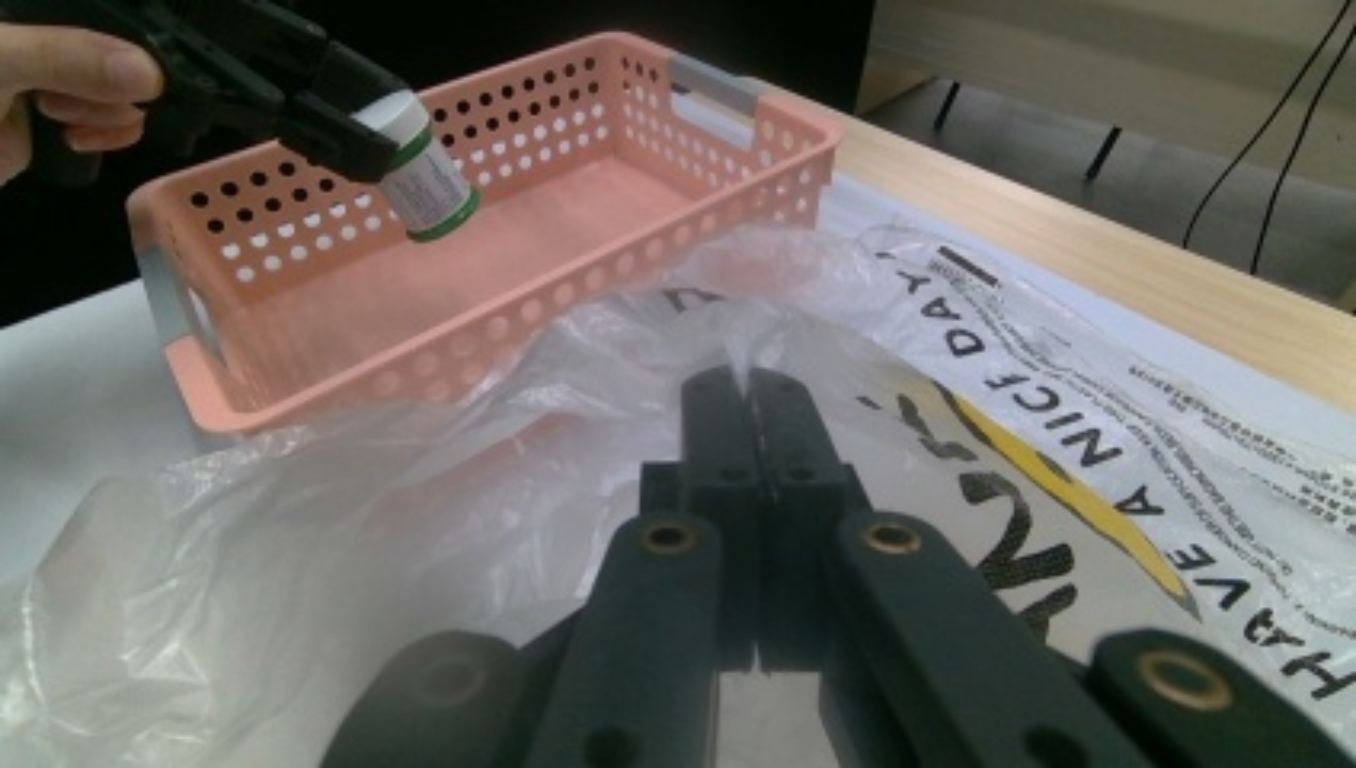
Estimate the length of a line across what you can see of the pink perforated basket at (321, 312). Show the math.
Physical size ≈ 30.1 cm
Edges: (164, 335), (826, 116)
Apparent size = √((826 − 164)² + (335 − 116)²) = 697 px
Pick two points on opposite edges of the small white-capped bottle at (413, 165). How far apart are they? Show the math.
Physical size ≈ 3.1 cm
Edges: (379, 187), (441, 148)
Apparent size = √((441 − 379)² + (187 − 148)²) = 73 px
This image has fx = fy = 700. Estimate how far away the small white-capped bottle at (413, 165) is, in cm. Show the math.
Distance = focal length × physical size / apparent size = 700 × 3.1 / 73 = 29.7 cm
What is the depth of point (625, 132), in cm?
48.1
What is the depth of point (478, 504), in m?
0.233
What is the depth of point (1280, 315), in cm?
35.6
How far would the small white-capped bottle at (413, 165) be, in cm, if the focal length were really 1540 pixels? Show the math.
Distance = focal length × physical size / apparent size = 1540 × 3.1 / 73 = 65.4 cm
